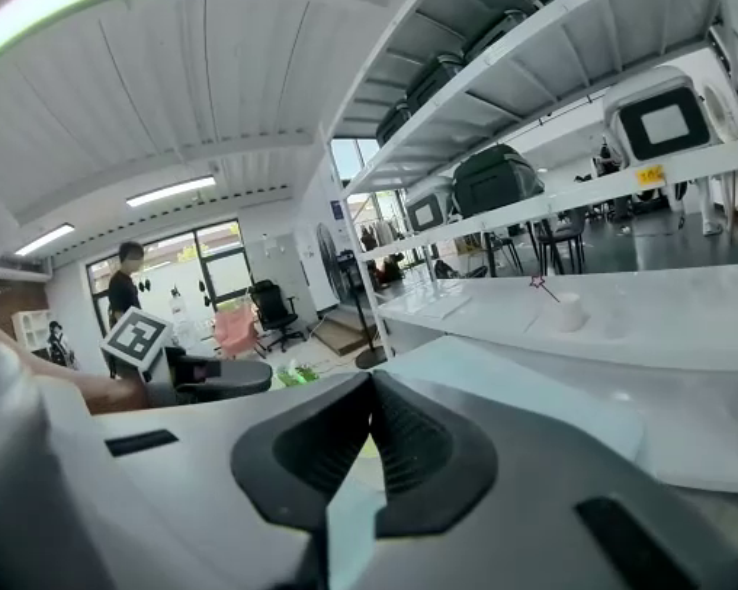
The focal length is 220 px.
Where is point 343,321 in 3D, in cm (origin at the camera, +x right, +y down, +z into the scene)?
(-39.0, 41.6, 336.2)

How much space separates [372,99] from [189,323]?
4.400 metres

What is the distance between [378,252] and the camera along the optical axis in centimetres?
118.8

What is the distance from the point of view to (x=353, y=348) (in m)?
2.611

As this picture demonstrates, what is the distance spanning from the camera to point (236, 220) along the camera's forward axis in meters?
3.932

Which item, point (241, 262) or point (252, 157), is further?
point (241, 262)

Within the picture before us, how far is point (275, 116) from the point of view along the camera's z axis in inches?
78.40

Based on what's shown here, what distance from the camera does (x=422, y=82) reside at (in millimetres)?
612

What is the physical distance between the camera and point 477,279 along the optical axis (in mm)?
1324

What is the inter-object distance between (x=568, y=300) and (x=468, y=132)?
87.5cm

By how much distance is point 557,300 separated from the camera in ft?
1.738

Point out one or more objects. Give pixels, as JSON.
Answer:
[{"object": "red star stick", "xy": [538, 282]}]

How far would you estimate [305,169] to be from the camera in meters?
3.297

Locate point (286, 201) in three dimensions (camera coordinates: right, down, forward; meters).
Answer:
(-1.784, -1.978, 4.261)

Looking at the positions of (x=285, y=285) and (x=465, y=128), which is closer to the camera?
(x=465, y=128)

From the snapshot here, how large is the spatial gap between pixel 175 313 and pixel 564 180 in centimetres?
818.4

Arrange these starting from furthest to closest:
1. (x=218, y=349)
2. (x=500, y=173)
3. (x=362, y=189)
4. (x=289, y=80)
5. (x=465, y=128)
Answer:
(x=218, y=349) → (x=289, y=80) → (x=362, y=189) → (x=465, y=128) → (x=500, y=173)

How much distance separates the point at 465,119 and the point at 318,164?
290.9 cm
